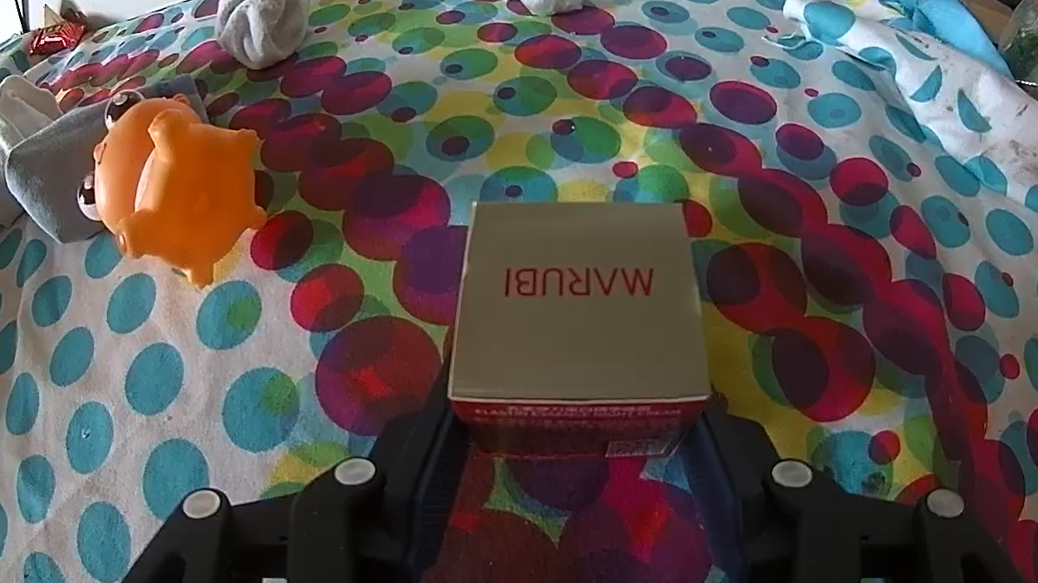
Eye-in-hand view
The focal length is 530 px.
With the camera as the reference point, is the spotted cloth at (921, 282) farther or closer than the red carton at (578, 352)?
=> Farther.
which way should the orange toy at (173, 180) move sideways to be horizontally centered in the image? one word please.
=> Right.
Is the width of the red carton at (578, 352) greater than 9 centimeters? (yes/no)
=> No.
